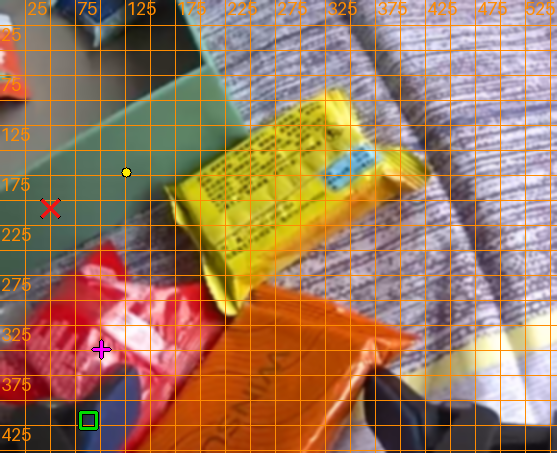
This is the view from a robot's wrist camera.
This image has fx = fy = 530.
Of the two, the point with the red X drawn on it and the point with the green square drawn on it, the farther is the point with the red X drawn on it.
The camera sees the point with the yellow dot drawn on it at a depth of 0.209 meters.
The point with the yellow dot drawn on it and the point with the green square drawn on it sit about 0.132 meters from each other.
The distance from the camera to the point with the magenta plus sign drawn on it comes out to 0.172 meters.
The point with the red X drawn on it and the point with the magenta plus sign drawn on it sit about 0.070 meters from each other.
